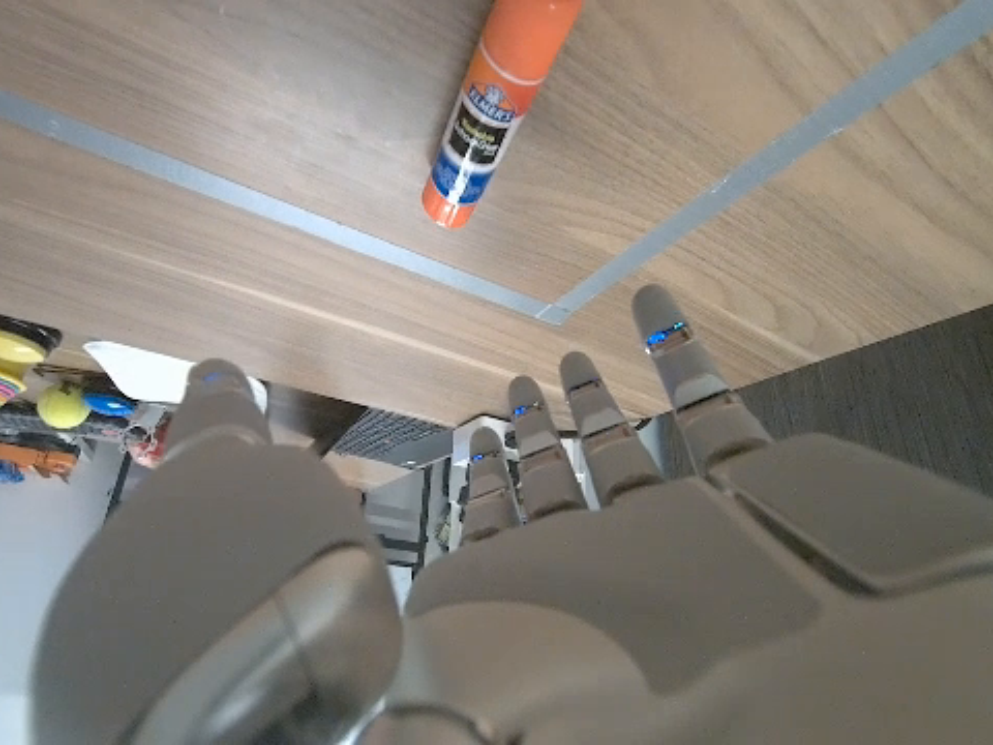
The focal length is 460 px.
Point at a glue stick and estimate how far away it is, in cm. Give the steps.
Pixel: (499, 108)
Edges: (461, 89), (522, 119)
Span in pixels = √((522 - 461)² + (119 - 89)²) = 68 px
Real span ≈ 2.6 cm
Depth = focal length · real span / span in pixels = 460 · 2.6 / 68 = 17.6 cm
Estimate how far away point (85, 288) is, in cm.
36.1
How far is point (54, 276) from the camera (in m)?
0.348
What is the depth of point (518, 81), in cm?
16.8
